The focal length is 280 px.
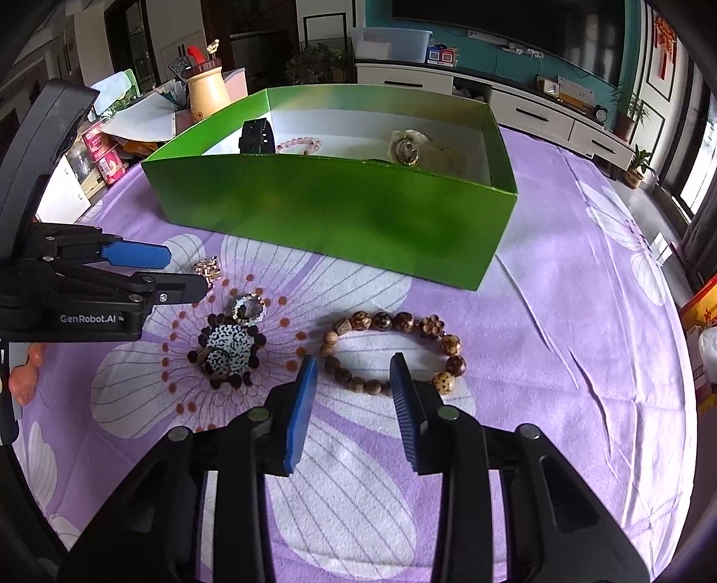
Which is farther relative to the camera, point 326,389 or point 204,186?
point 204,186

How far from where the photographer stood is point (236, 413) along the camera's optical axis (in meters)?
0.125

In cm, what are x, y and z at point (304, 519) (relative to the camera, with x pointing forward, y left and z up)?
(9.3, 2.3, -10.3)

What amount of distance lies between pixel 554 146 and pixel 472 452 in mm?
534

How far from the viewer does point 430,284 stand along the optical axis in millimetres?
170

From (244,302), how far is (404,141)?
0.197 meters

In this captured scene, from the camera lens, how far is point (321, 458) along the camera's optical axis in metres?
0.112

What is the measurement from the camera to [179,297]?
0.451 ft

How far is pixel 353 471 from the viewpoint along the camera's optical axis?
10.7 cm

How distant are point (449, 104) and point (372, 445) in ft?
1.026

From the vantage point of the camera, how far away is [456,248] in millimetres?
141

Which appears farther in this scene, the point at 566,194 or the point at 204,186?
the point at 566,194

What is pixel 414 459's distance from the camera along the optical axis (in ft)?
0.224

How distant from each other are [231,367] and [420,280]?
0.413 feet

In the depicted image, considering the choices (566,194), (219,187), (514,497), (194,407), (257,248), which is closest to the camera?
(514,497)

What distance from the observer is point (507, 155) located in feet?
0.424

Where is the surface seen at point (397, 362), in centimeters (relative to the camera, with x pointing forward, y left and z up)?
(11.0, -1.8, -2.9)

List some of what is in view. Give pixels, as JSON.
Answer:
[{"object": "brown wooden-bead bracelet", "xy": [390, 352]}]
